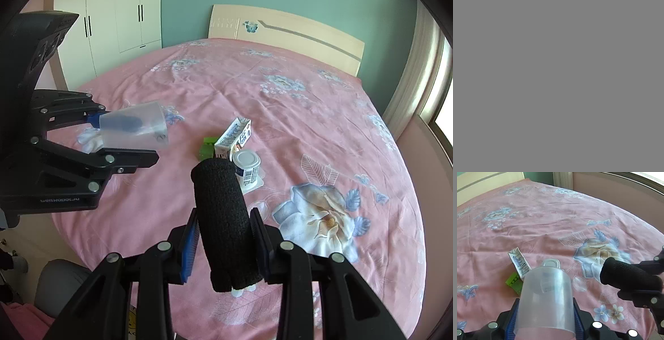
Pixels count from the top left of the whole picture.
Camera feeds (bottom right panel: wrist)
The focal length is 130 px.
Question: Tell me the distance between the carton near [519, 262] and the roll near [630, 275].
Answer: It's about 301 mm.

Question: Tell me the distance between the spot at pixel [507, 179] and the bed near [524, 227].
Answer: It's about 1609 mm.

Question: Tell me the distance between the spot at pixel [612, 270] and the spot at pixel [488, 271].
Answer: It's about 398 mm.

